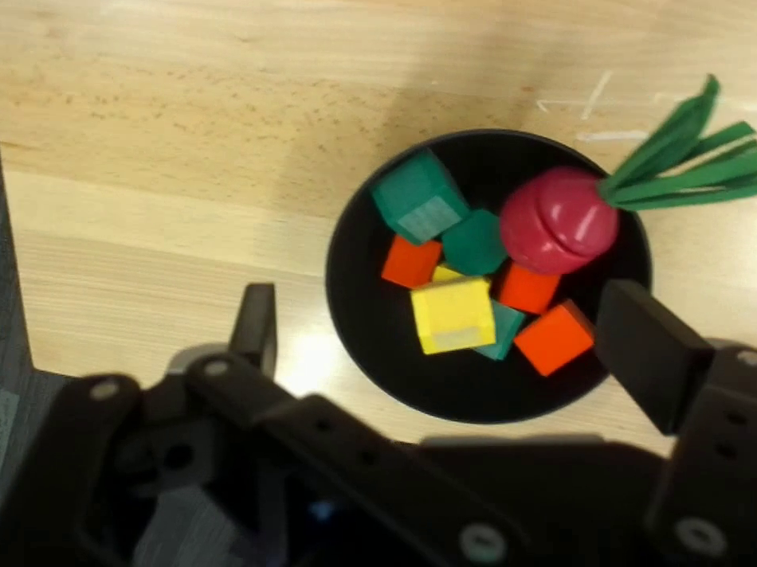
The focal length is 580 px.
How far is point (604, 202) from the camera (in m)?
0.272
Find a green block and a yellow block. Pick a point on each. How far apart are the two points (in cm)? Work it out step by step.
Green block: pixel (418, 199), depth ~ 29.5 cm
Yellow block: pixel (454, 317), depth ~ 31.5 cm
Gap across the image ~ 6.5 cm
Depth gap = 31.5 - 29.5 = 2.0 cm
Straight-line distance = sqrt(gap across the image**2 + depth gap**2) = sqrt(6.5**2 + 2.0**2) = 6.8 cm
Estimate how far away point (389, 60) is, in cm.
33.8
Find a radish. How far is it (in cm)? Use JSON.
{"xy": [560, 211], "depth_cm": 27.7}
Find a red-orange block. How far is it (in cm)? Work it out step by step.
Position in the image: (553, 341)
Edges: (528, 359), (585, 318)
Span in pixels = sqrt((585 - 528)**2 + (359 - 318)**2) = 70 px
Physical span ~ 4.1 cm
Distance = focal length * physical span / span in pixels = 580 * 4.1 / 70 = 34.0 cm
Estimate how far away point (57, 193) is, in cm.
41.1
